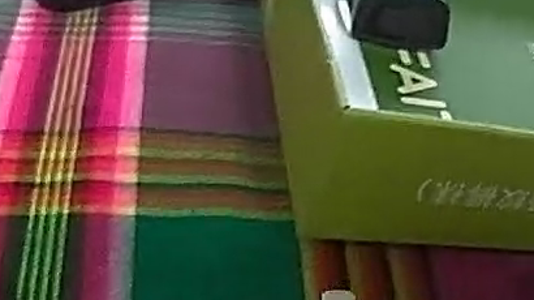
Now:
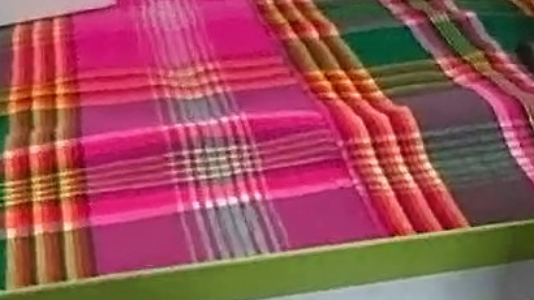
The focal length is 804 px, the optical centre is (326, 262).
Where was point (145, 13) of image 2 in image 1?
out of view
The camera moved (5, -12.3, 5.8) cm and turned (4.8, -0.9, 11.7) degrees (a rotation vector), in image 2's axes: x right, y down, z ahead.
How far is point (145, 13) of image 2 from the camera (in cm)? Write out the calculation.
Match in image 1: out of view, so can't triangulate
Estimated depth ≈ 39.0 cm
